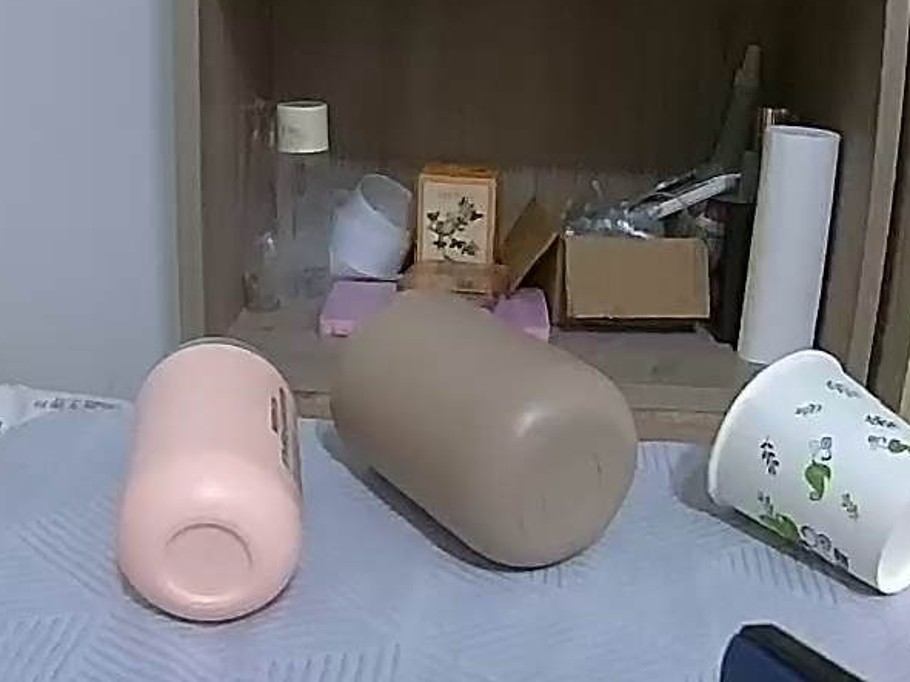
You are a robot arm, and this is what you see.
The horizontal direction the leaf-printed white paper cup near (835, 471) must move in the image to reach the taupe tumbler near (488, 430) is left.
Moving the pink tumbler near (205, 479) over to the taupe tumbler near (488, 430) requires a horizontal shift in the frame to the right.
